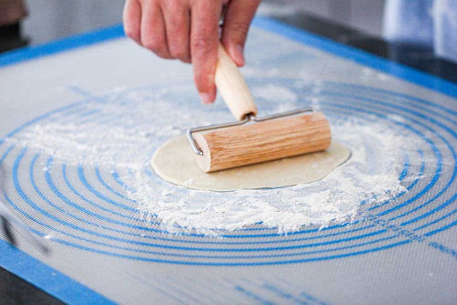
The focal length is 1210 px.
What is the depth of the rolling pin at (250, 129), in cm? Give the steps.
Edge pixels: (186, 132), (331, 131)
Physical span ~ 10.9 cm
Span in the image = sqrt((331 - 186)**2 + (132 - 131)**2) = 145 px
Distance = focal length * physical span / span in the image = 1210 * 10.9 / 145 = 91.0 cm
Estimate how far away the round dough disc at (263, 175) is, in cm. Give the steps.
Edge pixels: (154, 153), (347, 160)
Physical span ~ 14.5 cm
Span in the image = sqrt((347 - 154)**2 + (160 - 153)**2) = 193 px
Distance = focal length * physical span / span in the image = 1210 * 14.5 / 193 = 90.9 cm
